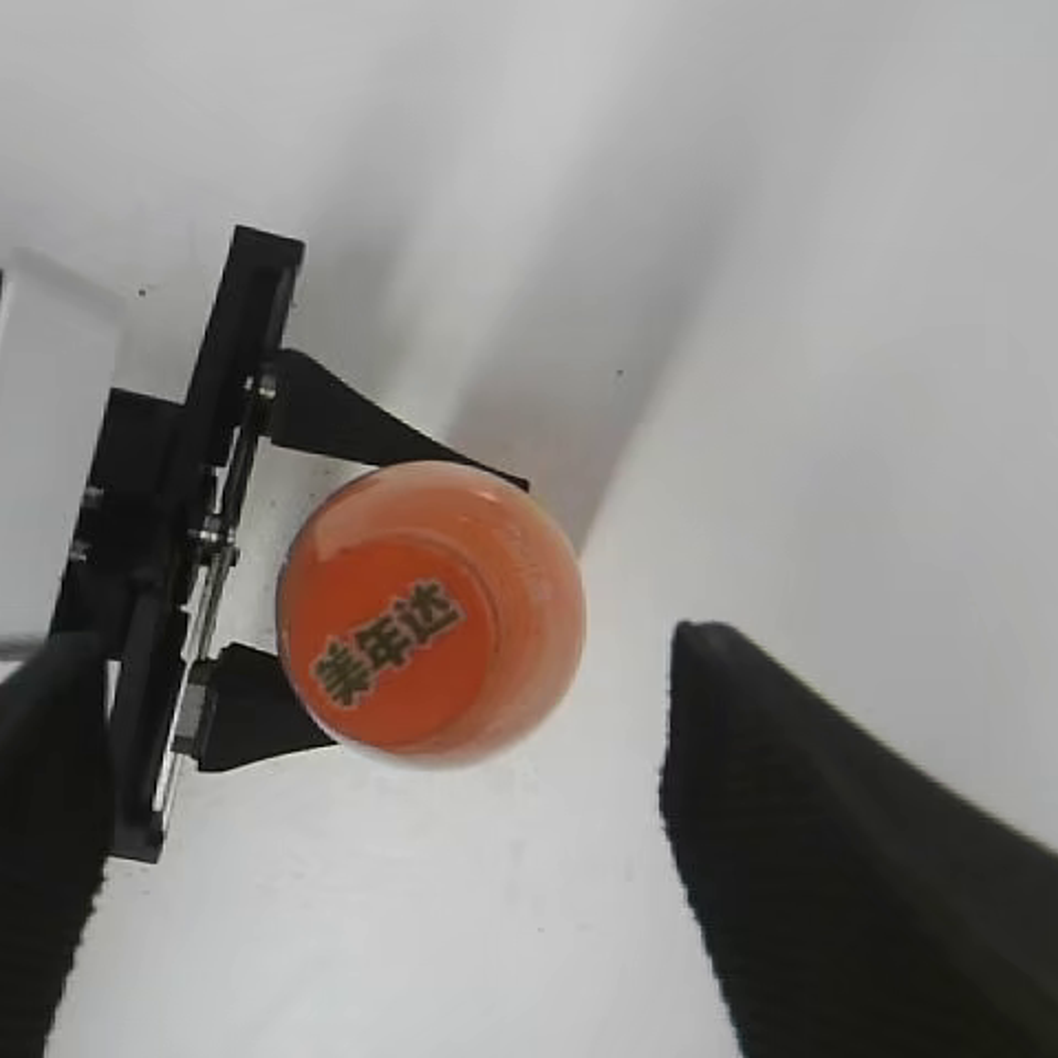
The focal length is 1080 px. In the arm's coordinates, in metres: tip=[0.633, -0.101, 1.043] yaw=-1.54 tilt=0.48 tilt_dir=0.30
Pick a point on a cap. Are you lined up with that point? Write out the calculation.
Cap: pixel (428, 613)
Where the gripper would land: (417, 675)
Gap right in the image ~ 0.001 m
Gap up in the image ~ 0.009 m
Image right, in the arm's axes = (cos(yaw), sin(yaw)) = (cos(-1.54), sin(-1.54)) = (0.031, -1.000)
Image up, in the arm's axes = (-sin(yaw), cos(yaw)) = (1.000, 0.031)
Move = gap right * image right + gap up * image up = 0.001 * (0.031, -1.000) + 0.009 * (1.000, 0.031) = (0.009, -0.001) m
New position = tip + move = (0.633, -0.101) + (0.009, -0.001) = (0.642, -0.102) m
Distance to move = sqrt(0.009**2 + (-0.001)**2) = 0.009 m
Lined up (within 0.02 m)? 0.009 < 0.02, so yes
